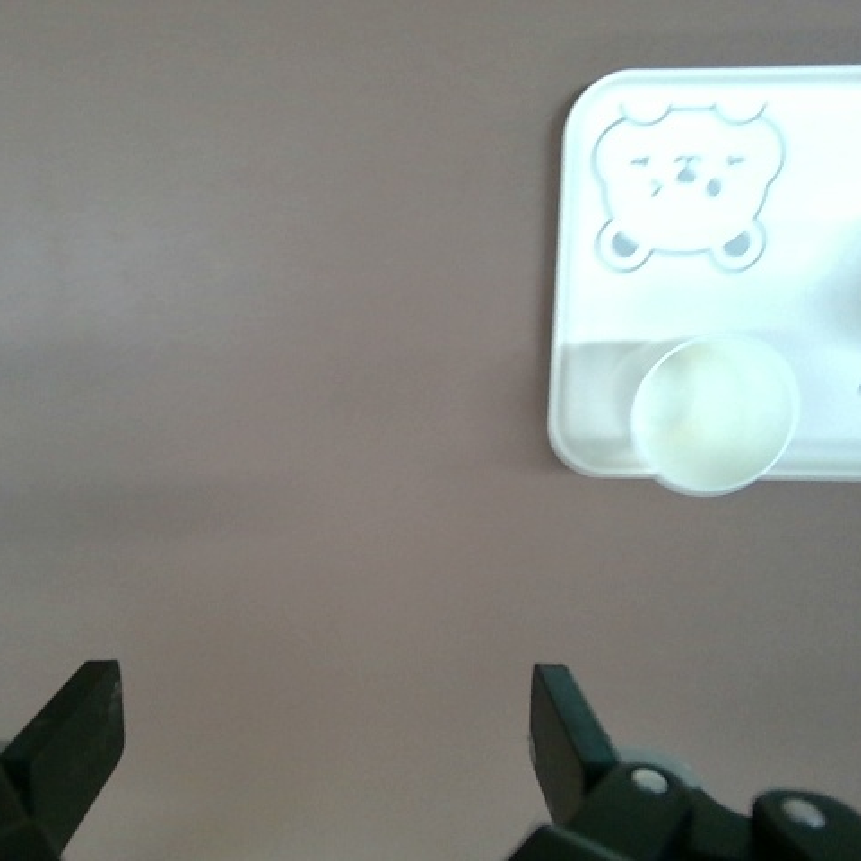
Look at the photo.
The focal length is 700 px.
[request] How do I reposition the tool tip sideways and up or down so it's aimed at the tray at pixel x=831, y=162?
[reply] Right: 263 millimeters, up: 194 millimeters
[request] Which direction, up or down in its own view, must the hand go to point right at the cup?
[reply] Up
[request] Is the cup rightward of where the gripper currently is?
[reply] Yes
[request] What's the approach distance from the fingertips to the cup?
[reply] Around 251 millimeters
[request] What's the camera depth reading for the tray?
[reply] Around 377 millimeters
